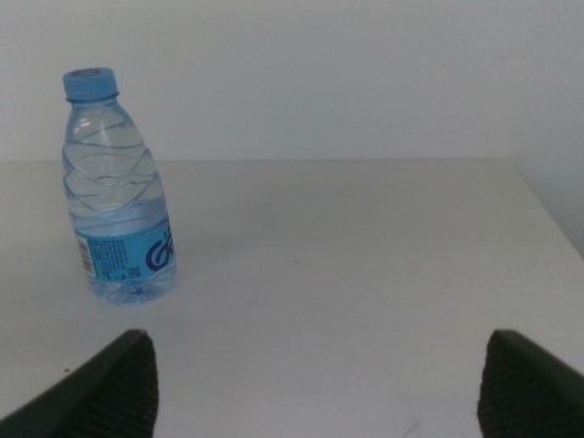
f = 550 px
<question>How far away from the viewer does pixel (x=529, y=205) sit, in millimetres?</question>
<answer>About 532 millimetres.</answer>
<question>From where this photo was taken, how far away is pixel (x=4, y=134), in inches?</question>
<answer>The depth is 25.9 inches.</answer>
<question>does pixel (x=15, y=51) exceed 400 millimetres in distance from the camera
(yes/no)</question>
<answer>Yes.</answer>
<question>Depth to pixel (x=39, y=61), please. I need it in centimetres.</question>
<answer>About 61.3 centimetres from the camera.</answer>
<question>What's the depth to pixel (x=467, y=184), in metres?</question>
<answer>Looks like 0.580 metres.</answer>
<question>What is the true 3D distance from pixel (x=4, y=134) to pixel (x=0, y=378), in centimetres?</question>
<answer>Best guess: 40.8 centimetres.</answer>
